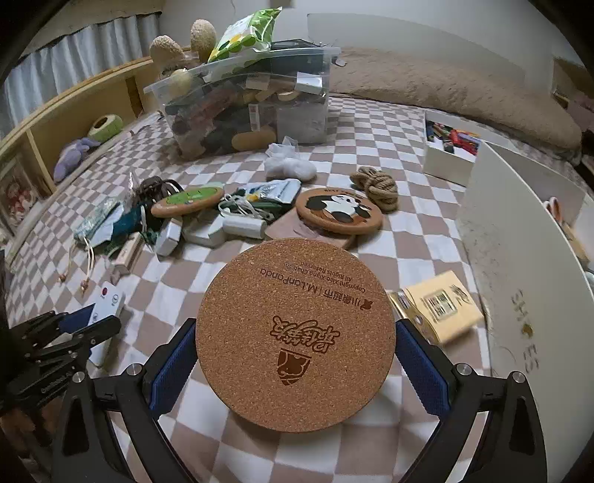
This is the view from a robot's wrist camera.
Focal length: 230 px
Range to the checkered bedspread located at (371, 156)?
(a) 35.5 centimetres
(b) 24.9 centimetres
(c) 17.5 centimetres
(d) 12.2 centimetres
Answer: a
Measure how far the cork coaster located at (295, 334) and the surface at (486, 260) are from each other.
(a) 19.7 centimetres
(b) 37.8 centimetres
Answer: a
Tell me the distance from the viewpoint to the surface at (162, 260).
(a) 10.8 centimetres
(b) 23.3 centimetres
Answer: b
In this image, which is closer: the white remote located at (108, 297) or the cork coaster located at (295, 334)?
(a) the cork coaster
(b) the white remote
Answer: a
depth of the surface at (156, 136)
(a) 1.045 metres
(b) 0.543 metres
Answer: b
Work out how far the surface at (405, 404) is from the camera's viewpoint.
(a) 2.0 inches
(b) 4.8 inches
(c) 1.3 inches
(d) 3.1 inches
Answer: b
